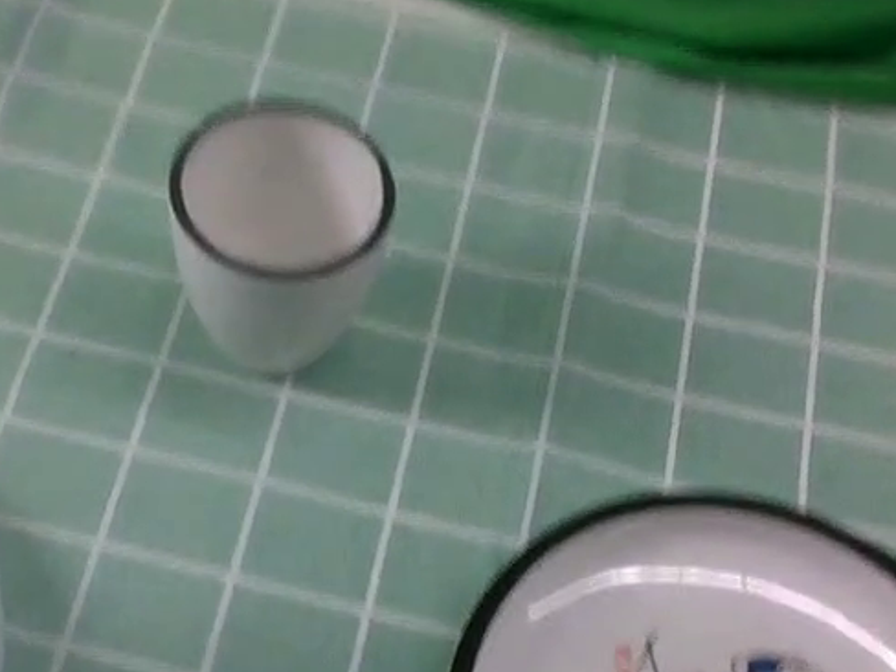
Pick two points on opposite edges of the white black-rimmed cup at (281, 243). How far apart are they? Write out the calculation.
Physical span: about 9.6 cm
Opposite edges: (281, 100), (281, 373)
Span in the image = 373 - 100 = 273 px
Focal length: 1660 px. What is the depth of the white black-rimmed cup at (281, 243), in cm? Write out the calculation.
Depth = focal length * physical span / span in the image = 1660 * 9.6 / 273 = 58.4 cm
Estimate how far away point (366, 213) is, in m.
0.574
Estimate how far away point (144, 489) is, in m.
0.590
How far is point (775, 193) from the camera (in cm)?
68.5
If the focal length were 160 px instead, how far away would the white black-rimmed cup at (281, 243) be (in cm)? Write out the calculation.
Depth = focal length * physical span / span in the image = 160 * 9.6 / 273 = 5.6 cm
